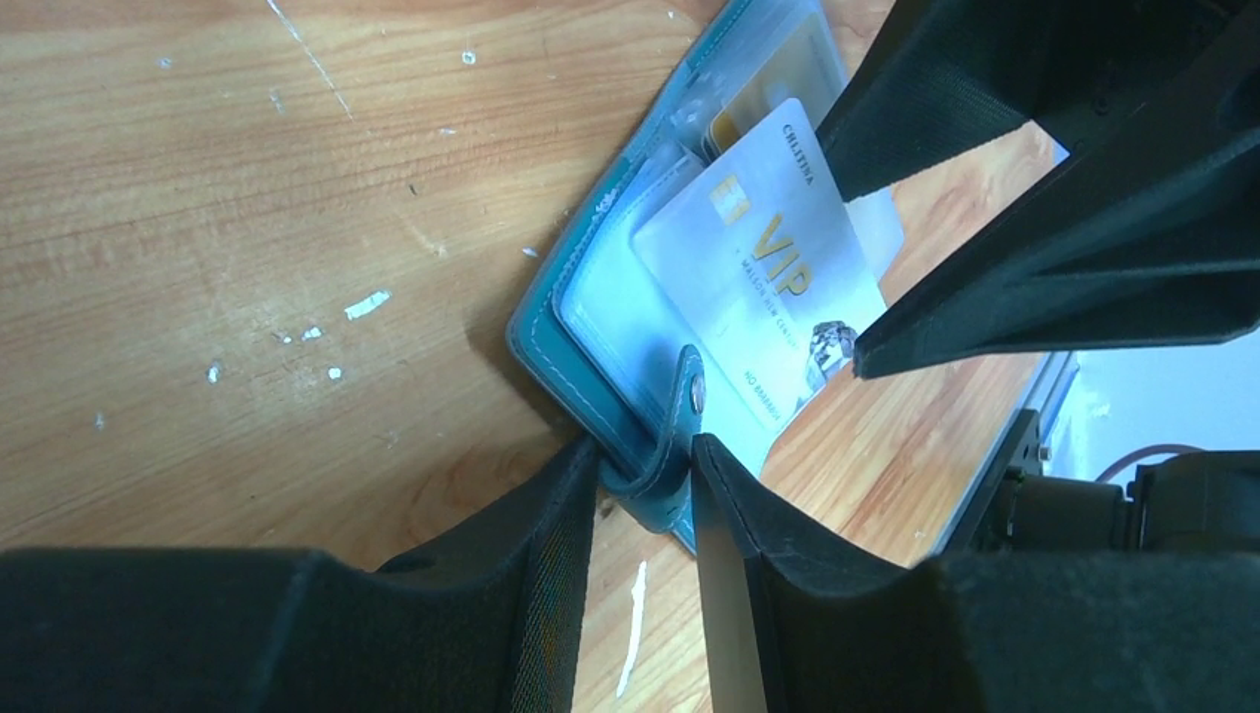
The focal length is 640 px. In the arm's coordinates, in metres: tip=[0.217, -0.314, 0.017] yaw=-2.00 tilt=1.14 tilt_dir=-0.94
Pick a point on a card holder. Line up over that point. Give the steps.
Card holder: pixel (605, 345)
Spot straight below the gripper: (638, 442)
Offset right in the image ≈ -0.011 m
Offset up in the image ≈ 0.021 m
Image right, in the arm's axes = (cos(yaw), sin(yaw)) = (cos(-2.00), sin(-2.00)) = (-0.416, -0.909)
Image up, in the arm's axes = (-sin(yaw), cos(yaw)) = (0.909, -0.416)
Move = offset right · image right + offset up · image up = -0.011 · (-0.416, -0.909) + 0.021 · (0.909, -0.416) = (0.024, 0.001) m
New position = tip + move = (0.217, -0.314) + (0.024, 0.001) = (0.241, -0.313) m
Distance to move = √(0.024² + 0.001²) = 0.024 m
Lined up already (within 0.02 m)? 0.024 ≥ 0.02, so no
